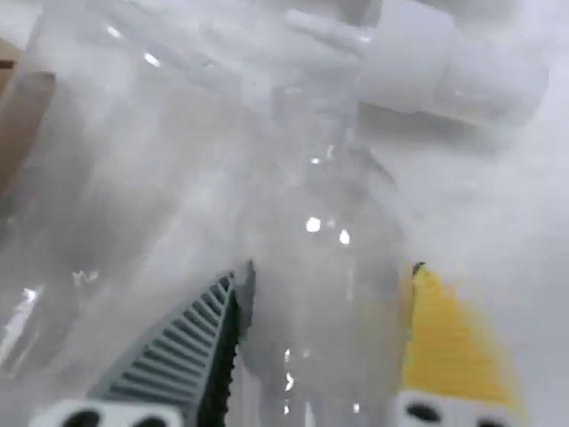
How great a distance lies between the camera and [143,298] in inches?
5.36

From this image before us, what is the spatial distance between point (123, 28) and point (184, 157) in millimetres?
39

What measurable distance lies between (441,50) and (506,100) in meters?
0.024

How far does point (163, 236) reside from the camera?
0.131 meters

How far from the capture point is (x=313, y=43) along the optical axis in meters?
0.110

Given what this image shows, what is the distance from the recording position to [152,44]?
0.115 m

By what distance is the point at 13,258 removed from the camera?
133mm

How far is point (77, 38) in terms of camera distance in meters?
0.116

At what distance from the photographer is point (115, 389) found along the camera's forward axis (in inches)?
3.73

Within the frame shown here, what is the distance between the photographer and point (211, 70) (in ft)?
0.380

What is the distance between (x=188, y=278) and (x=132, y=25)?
0.078 metres

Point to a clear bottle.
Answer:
(331, 355)

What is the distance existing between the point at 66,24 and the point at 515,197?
13.9cm

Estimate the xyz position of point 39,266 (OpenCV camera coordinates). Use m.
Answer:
(-0.083, 0.017, 0.136)

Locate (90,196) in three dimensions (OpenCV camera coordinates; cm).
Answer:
(-6.3, -0.6, 12.9)
